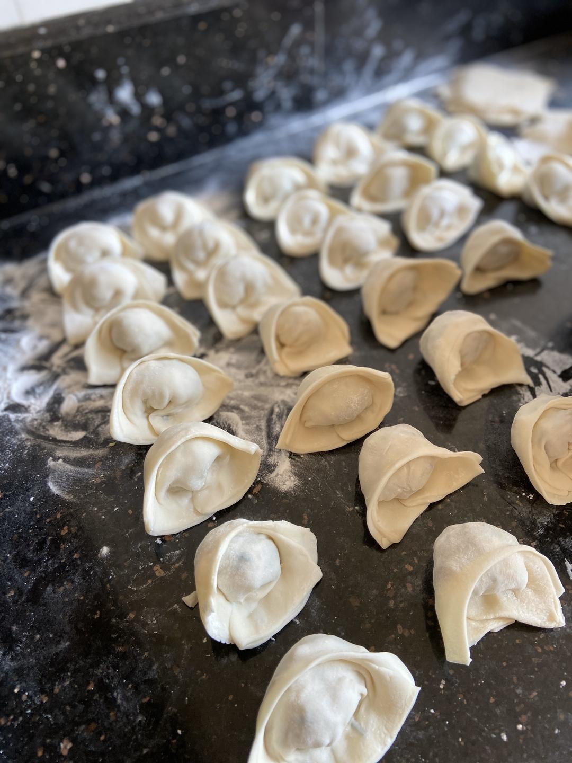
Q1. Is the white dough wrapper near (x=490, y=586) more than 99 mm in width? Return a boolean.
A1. false

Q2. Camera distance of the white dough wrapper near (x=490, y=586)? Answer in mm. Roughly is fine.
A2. about 298 mm

